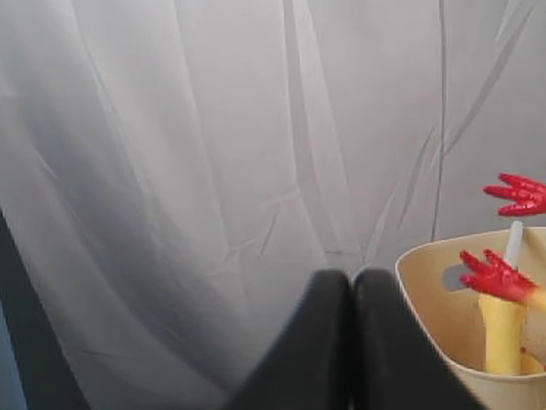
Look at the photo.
Q: Is the slim chicken at (498, 338) nearer the camera than point (68, 303), or is it the reverse?
1) the slim chicken at (498, 338)
2) point (68, 303)
A: 1
Q: Tell me the distance from the viewpoint to the curtain at (174, 30).
1) 135 millimetres
2) 785 millimetres
3) 243 millimetres
4) 437 millimetres
A: 2
Q: Is distance camera to point (182, 213) smaller than 300 millimetres?
1) Yes
2) No
A: 2
Q: The slim chicken at (498, 338) to the curtain at (174, 30), how far?
1) 259 millimetres
2) 463 millimetres
3) 81 millimetres
4) 145 millimetres
A: 2
Q: Estimate depth: point (59, 210).
1) 8554 millimetres
2) 4084 millimetres
3) 1950 millimetres
4) 931 millimetres
A: 4
